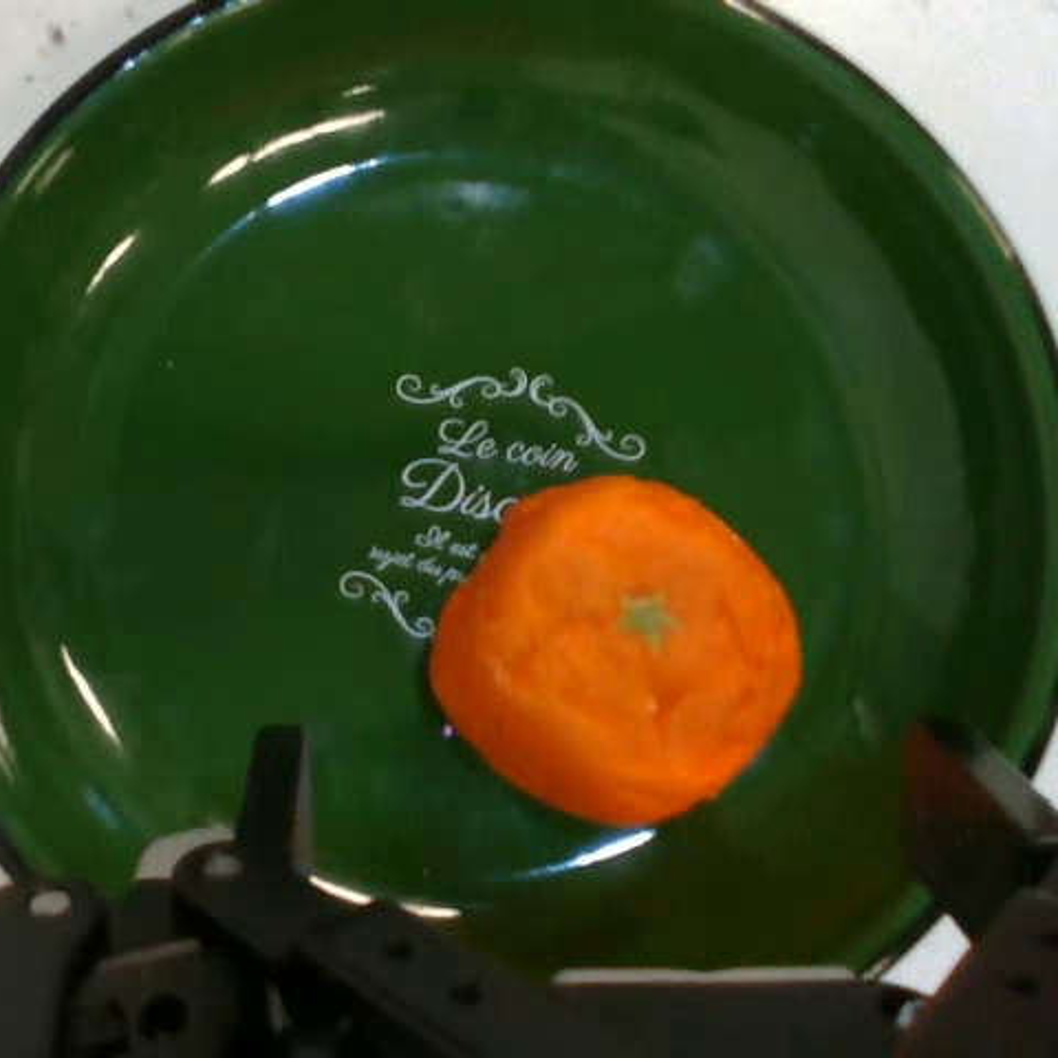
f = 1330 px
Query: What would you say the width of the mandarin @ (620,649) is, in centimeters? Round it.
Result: The width across the mandarin @ (620,649) works out to 6 cm.
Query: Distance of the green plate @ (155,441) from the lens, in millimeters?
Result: Relative to the camera, the green plate @ (155,441) sits at a depth of 280 mm.
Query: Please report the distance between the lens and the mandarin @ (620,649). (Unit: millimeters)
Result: The estimated depth of the mandarin @ (620,649) from the camera is 228 mm.
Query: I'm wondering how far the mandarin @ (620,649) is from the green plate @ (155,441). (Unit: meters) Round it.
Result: The mandarin @ (620,649) lies at a distance from the green plate @ (155,441) of about 0.11 m.
